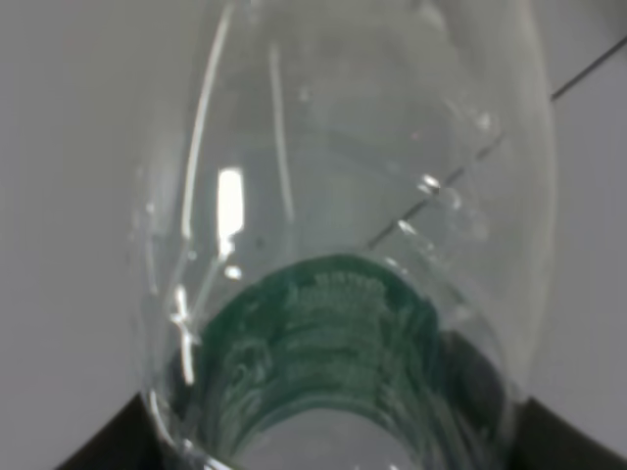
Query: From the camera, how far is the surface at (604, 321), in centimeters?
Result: 41.8
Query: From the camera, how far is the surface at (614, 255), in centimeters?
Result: 40.4
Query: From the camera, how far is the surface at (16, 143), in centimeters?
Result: 33.2
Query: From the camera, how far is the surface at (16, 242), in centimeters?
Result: 35.5
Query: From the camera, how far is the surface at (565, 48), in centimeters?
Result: 34.0
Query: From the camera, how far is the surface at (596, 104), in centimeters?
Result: 35.6
